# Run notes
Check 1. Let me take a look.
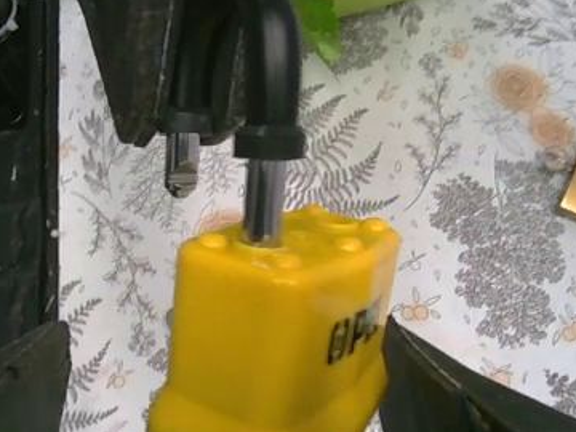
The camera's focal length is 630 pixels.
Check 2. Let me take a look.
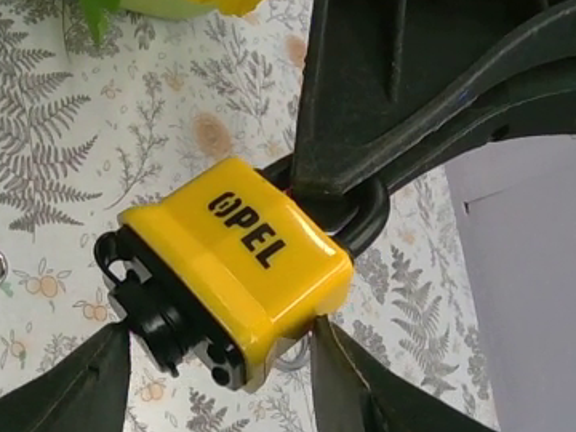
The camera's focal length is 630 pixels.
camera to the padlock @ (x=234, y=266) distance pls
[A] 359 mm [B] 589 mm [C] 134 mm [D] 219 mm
C
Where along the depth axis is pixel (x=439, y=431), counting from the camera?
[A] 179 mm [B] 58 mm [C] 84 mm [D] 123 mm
C
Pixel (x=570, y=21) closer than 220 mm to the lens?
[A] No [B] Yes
B
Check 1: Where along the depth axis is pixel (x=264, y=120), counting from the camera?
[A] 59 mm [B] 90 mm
B
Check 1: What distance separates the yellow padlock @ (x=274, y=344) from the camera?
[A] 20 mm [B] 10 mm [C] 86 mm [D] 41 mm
C
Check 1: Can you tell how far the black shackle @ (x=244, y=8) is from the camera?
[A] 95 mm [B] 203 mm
A
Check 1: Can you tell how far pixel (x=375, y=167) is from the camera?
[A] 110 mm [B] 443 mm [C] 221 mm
B
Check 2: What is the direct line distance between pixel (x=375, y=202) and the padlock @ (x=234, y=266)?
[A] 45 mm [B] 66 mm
A
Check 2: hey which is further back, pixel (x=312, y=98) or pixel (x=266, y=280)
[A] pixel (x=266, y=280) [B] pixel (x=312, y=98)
B
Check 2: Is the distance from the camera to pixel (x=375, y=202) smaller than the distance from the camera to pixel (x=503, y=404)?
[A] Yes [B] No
A
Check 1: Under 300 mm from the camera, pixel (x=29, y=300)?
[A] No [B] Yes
A
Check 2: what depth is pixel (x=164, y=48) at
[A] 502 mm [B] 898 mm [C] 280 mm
A
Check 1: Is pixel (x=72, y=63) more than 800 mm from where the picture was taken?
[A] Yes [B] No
B
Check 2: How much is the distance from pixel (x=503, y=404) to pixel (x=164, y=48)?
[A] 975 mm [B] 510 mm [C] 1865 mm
B
